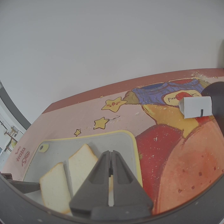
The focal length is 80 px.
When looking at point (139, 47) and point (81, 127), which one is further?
point (139, 47)

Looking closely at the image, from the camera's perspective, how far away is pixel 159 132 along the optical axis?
113 mm

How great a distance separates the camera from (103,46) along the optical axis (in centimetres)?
25.1

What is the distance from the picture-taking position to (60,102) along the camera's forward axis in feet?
1.402

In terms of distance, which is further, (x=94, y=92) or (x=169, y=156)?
(x=94, y=92)

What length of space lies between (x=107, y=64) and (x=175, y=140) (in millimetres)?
324

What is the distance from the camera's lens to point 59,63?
31.2 cm

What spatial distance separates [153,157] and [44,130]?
0.334 m

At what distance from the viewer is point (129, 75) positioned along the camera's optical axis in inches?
12.19

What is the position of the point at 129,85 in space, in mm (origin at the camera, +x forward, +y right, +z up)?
(273, 60, 90)

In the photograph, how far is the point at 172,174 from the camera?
0.065 metres

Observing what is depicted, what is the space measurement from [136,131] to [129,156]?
4.4cm

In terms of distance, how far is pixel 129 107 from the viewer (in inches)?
7.23

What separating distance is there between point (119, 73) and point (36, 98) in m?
0.673

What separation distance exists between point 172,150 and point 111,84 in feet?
1.012

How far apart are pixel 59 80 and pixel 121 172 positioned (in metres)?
0.483

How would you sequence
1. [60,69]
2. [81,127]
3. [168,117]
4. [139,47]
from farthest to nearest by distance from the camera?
1. [60,69]
2. [139,47]
3. [81,127]
4. [168,117]

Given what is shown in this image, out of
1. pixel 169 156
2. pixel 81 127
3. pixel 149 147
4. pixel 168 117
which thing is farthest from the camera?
pixel 81 127

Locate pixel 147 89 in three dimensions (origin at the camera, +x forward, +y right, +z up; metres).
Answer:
(0.216, 0.101, 0.064)

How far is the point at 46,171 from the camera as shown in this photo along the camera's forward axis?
4.36 inches

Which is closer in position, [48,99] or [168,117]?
[168,117]

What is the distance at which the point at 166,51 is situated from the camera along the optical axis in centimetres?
21.7

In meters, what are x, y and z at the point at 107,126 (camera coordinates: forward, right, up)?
(0.162, -0.010, -0.028)
